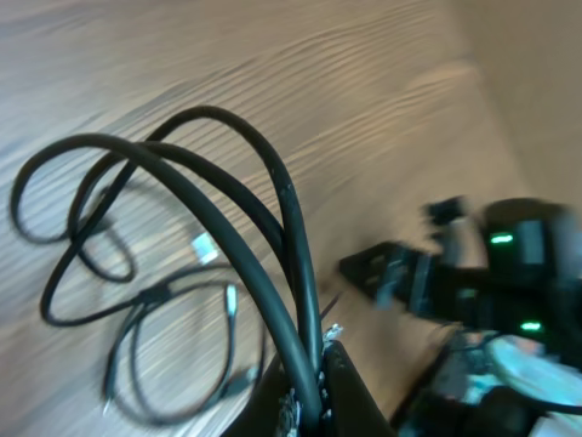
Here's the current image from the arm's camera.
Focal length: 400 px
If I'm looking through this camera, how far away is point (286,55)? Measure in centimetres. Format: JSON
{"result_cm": 51}
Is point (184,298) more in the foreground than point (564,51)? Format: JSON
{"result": true}
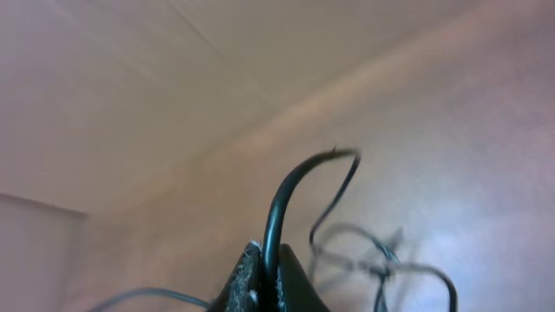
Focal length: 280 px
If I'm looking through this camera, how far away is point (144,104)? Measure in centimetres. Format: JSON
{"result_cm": 61}
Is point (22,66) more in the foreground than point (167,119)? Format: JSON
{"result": true}
